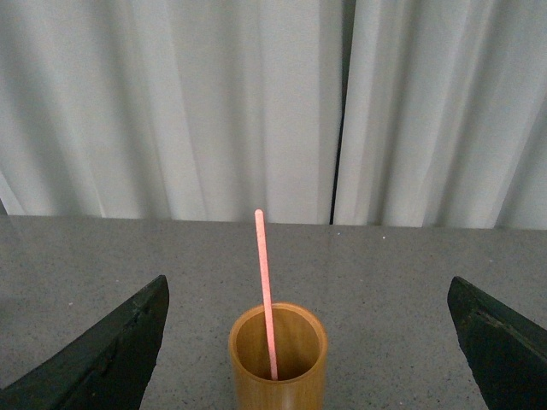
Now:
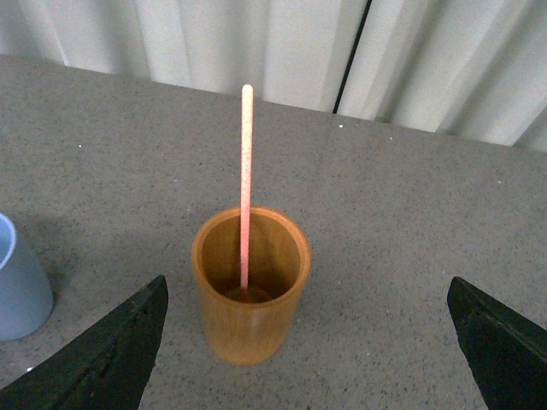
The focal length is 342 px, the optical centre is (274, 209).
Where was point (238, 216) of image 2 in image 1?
[262, 312]
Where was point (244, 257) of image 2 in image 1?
[272, 349]
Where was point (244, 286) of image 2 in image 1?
[274, 377]
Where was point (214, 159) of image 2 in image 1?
[233, 276]
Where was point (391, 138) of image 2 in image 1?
[384, 237]
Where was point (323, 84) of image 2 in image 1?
[317, 202]
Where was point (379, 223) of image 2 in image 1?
[388, 312]
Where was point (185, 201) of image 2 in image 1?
[212, 316]
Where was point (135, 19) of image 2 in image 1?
[159, 174]
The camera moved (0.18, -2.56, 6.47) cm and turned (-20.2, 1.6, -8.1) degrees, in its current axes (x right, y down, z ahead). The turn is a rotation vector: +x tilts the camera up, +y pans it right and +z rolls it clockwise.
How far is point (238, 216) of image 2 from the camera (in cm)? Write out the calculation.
In image 1: (262, 312)
Lens distortion: small
Corrected for the turn = (262, 312) rotated by (20.2, -1.6, 8.1) degrees = (248, 186)
Disparity in y = 186 - 216 = -30 px
Pixels from centre = 186 - 209 = -23 px
Depth = (focal length · move down - pixels from centre · move ahead) / disparity = (342 · (-2.56) - (-23) · 6.47) / (-30) = (-875.52 - (-148.81)) / (-30) = -726.71 / (-30) = 24.2 cm
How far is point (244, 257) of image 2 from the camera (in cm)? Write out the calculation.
In image 1: (272, 349)
Lens distortion: small
Corrected for the turn = (272, 349) rotated by (20.2, -1.6, 8.1) degrees = (253, 220)
Disparity in y = 220 - 257 = -37 px
Pixels from centre = 220 - 209 = 11 px
Depth = (focal length · move down - pixels from centre · move ahead) / disparity = (342 · (-2.56) - 11 · 6.47) / (-37) = (-875.52 - 71.17) / (-37) = -946.69 / (-37) = 25.6 cm
